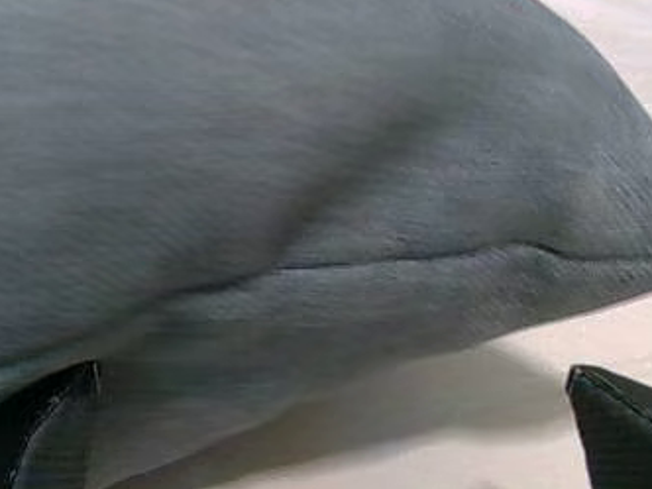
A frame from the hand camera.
So how far away from us is the spot at (387, 230) in this picture (meters)? Roughly is fine.
Answer: 0.10 metres
camera to the spot at (517, 36) distance pls
(Unit: meters) Roughly is fine.
Answer: 0.11 metres
What's the depth to the spot at (309, 144) (meters)? Roughly is fine.
Answer: 0.09 metres
Can you tell how far the spot at (250, 222) is from the camera (meters)? Roughly is fine.
Answer: 0.09 metres
What is the distance between the camera and the spot at (148, 10) (meters)? Roughly is fine.
Answer: 0.08 metres
At what distance from the camera does the spot at (330, 108) appear (meters)? Roughly is fine.
Answer: 0.09 metres
Report the depth value at the spot at (171, 260). (Unit: meters) Roughly is fine.
Answer: 0.09 metres
